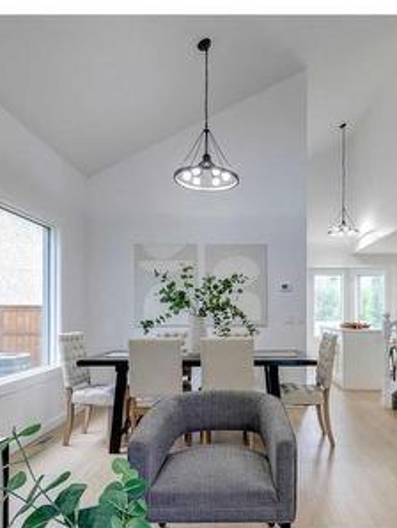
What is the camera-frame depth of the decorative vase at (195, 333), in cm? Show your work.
Edges: (197, 315), (196, 352)
Real size parallel to the image plane ≈ 34.8 cm
Size in pixels = √((197 - 196)² + (352 - 315)²) = 37 px
Focal length ≈ 450 px
Distance from the camera = focal length × real size / size in pixels = 450 × 34.8 / 37 = 423.2 cm
